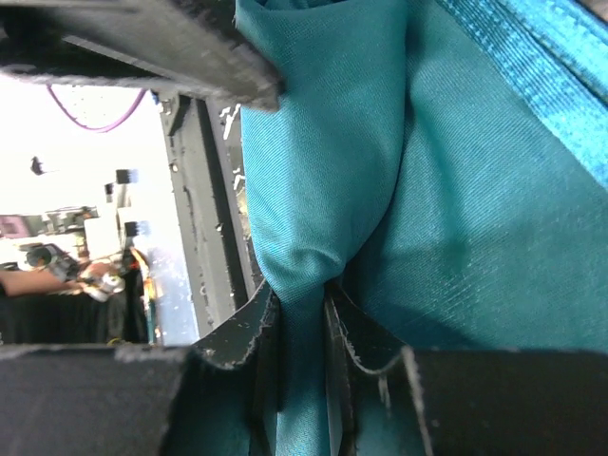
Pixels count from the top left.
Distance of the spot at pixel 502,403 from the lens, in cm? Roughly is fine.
3

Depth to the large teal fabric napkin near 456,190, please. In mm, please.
96

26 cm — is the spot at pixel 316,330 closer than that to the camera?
Yep.

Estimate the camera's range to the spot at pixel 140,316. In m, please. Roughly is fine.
1.04

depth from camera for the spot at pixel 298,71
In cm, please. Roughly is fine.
10

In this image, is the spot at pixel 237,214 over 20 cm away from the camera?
Yep.

